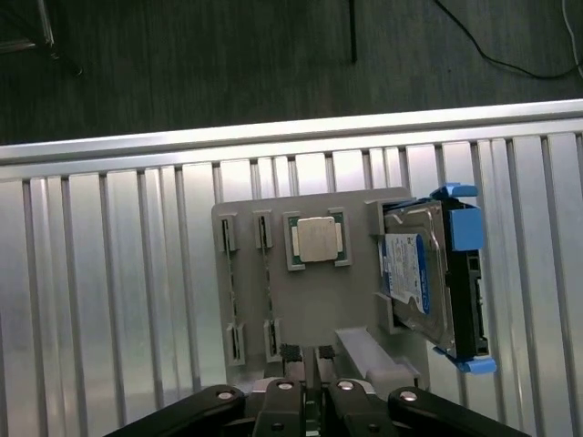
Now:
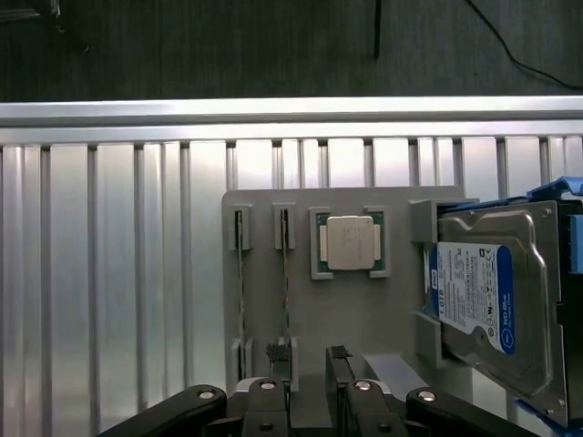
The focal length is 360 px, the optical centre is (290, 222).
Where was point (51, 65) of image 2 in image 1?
[47, 89]
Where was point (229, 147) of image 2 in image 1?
[214, 166]
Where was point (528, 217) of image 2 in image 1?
[429, 212]
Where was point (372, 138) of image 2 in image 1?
[331, 152]
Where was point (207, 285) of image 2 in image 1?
[204, 281]
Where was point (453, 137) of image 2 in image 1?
[398, 147]
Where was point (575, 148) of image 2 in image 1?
[500, 149]
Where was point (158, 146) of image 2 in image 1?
[156, 170]
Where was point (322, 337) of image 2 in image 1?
[300, 317]
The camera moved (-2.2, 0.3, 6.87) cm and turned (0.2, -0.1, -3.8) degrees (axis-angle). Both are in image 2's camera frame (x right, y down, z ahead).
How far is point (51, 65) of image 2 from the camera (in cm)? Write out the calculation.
Match in image 1: (47, 89)
Lens distortion: small
With the camera's turn undone = (47, 89) rotated by (-0.2, 0.1, 3.8) degrees = (58, 75)
Disparity in y = 75 − 65 = 10 px
Pixels from centre = 75 − 222 = -147 px
Depth = (focal length × move down − pixels from centre × move ahead) ÷ disparity = (360 × 0.3 − (-147) × 6.87) ÷ 10 = (108 − (-1009.89)) ÷ 10 = 1117.89 ÷ 10 = 111.8 cm
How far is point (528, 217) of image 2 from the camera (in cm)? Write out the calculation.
Match in image 1: (429, 212)
Lens distortion: small
With the camera's turn undone = (429, 212) rotated by (-0.2, 0.1, 3.8) degrees = (430, 223)
Disparity in x = 430 − 528 = -98 px
Pixels from centre = 430 − 290 = 140 px
Depth = (focal length × move right − pixels from centre × move ahead) ÷ disparity = (360 × (-2.2) − 140 × 6.87) ÷ (-98) = (-792 − 961.8) ÷ (-98) = -1753.8 ÷ (-98) = 17.9 cm
